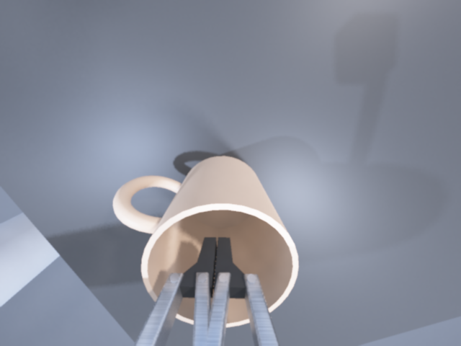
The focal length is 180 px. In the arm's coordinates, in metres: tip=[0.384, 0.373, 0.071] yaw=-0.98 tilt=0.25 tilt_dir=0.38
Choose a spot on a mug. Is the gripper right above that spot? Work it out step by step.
Mug: at (189, 233)
Spot straight below the gripper: (219, 195)
Gap right in the image: about -0.029 m
Gap up in the image: about -0.025 m
Image right, in the arm's axes = (cos(yaw), sin(yaw)) = (cos(-0.98), sin(-0.98)) = (0.557, -0.830)
Image up, in the arm's axes = (-sin(yaw), cos(yaw)) = (0.830, 0.557)
Move = gap right * image right + gap up * image up = -0.029 * (0.557, -0.830) + (-0.025) * (0.830, 0.557) = (-0.037, 0.010) m
Target = tip + move = (0.384, 0.373) + (-0.037, 0.010) = (0.347, 0.383) m
Length of the move = sqrt((-0.037)^2 + 0.010^2) = 0.038 m
Lined up (within 0.02 m)? 0.038 >= 0.02, so no
